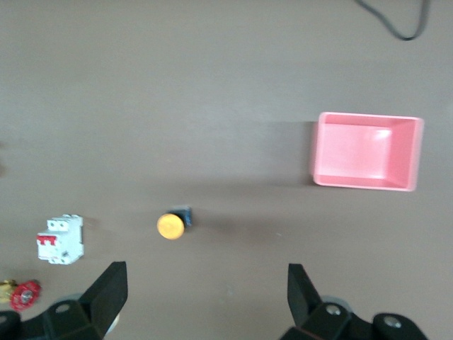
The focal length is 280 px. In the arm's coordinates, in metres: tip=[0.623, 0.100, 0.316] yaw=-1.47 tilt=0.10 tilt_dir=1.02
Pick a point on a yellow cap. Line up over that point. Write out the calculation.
Yellow cap: at (170, 226)
Going straight down, the gripper lands at: (235, 194)
Error right in the picture ≈ -0.096 m
Error up in the picture ≈ -0.038 m
Picture right, in the arm's axes = (cos(yaw), sin(yaw)) = (cos(-1.47), sin(-1.47)) = (0.101, -0.995)
Picture up, in the arm's axes = (-sin(yaw), cos(yaw)) = (0.995, 0.101)
Move = error right × picture right + error up × picture up = -0.096 × (0.101, -0.995) + (-0.038) × (0.995, 0.101) = (-0.048, 0.092) m
Target = tip + move = (0.623, 0.100) + (-0.048, 0.092) = (0.575, 0.192) m
Distance to move = √((-0.048)² + 0.092²) = 0.104 m
Lined up already (within 0.02 m)? 0.104 ≥ 0.02, so no
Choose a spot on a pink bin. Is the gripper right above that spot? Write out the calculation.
Pink bin: at (365, 151)
Going straight down, the gripper lands at: (235, 194)
Error right in the picture ≈ 0.225 m
Error up in the picture ≈ 0.072 m
Picture right, in the arm's axes = (cos(yaw), sin(yaw)) = (cos(-1.47), sin(-1.47)) = (0.101, -0.995)
Picture up, in the arm's axes = (-sin(yaw), cos(yaw)) = (0.995, 0.101)
Move = error right × picture right + error up × picture up = 0.225 × (0.101, -0.995) + 0.072 × (0.995, 0.101) = (0.094, -0.217) m
Target = tip + move = (0.623, 0.100) + (0.094, -0.217) = (0.717, -0.117) m
Distance to move = √(0.094² + (-0.217)²) = 0.236 m
Lined up (within 0.02 m)? 0.236 ≥ 0.02, so no
